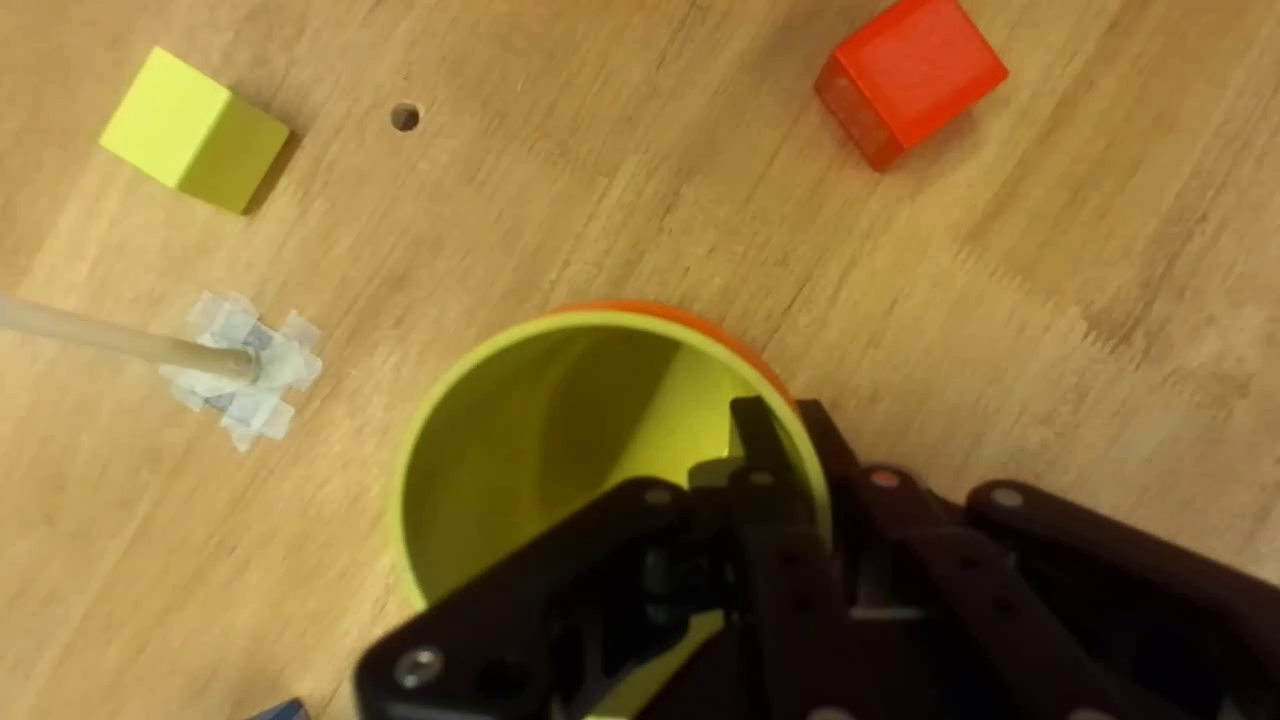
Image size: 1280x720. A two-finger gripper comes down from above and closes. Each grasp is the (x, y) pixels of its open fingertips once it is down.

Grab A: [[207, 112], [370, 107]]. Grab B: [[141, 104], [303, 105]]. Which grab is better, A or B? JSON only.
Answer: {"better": "B", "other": "finger_hits_object"}

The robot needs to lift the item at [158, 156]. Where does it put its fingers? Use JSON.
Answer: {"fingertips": [[152, 230], [259, 41]]}

